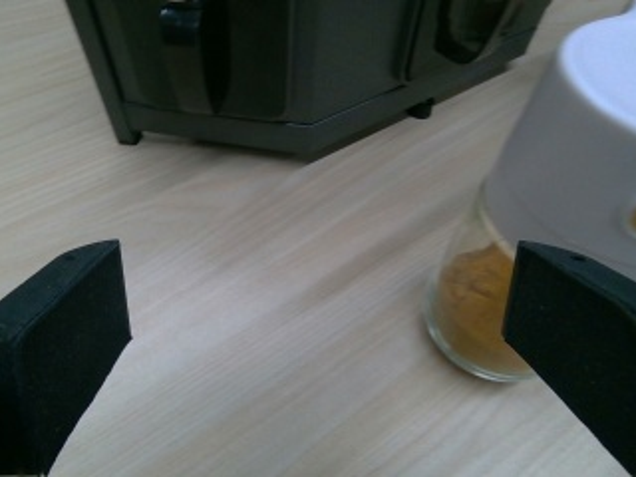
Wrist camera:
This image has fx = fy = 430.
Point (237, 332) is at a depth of 8.7 inches.
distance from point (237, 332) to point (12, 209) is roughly 6.6 inches
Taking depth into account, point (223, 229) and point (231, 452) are 5.0 inches apart.
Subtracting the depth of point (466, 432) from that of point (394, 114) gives 4.6 inches.
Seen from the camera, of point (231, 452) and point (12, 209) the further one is point (12, 209).
